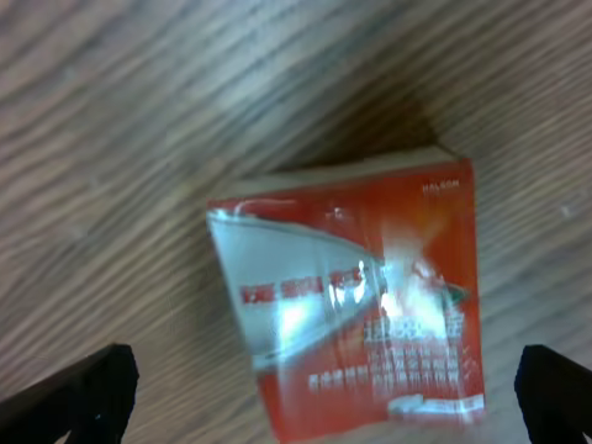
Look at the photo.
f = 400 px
Query: Would the tool's pointing direction hit within 5 centimetres of the red-and-white packet at pixel (347, 250)?
Result: yep
Query: How far in the gripper's pointing direction does the red-and-white packet at pixel (347, 250) lie beyond the fingertips? (in centimeters)
Result: Approx. 2.3 centimetres.
